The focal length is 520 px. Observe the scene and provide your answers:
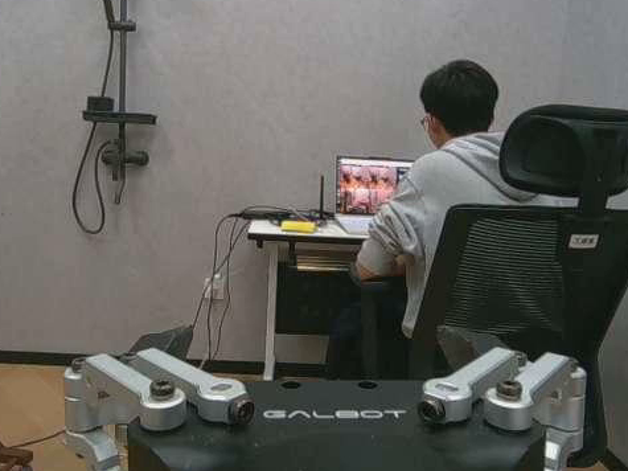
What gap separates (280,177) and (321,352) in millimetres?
792

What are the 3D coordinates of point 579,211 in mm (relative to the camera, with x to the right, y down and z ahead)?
(470, -44, 935)

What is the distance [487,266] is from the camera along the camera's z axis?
41.98 inches

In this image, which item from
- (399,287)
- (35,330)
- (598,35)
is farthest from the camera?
(35,330)

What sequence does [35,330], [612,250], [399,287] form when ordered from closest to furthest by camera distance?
[612,250] → [399,287] → [35,330]

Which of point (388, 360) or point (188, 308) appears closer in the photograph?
point (388, 360)

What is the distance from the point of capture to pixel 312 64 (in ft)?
7.026

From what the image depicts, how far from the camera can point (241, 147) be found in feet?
7.174

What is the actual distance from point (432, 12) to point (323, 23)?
0.457 meters

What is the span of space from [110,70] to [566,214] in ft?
6.095

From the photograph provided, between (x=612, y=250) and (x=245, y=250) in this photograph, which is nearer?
(x=612, y=250)

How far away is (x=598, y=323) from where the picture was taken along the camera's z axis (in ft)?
3.844

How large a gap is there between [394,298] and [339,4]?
1.343 m

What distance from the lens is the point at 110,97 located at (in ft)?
6.955

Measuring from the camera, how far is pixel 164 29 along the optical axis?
2.084 m

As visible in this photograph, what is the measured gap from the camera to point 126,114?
2.012 meters

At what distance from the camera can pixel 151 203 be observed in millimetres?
2206

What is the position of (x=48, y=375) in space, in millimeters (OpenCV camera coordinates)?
(-1160, 610, 2226)

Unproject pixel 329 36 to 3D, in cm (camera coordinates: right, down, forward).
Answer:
(6.5, -82.6, 212.5)

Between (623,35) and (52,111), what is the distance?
7.232 feet

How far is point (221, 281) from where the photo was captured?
2268mm

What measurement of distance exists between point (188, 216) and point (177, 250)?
0.160 meters
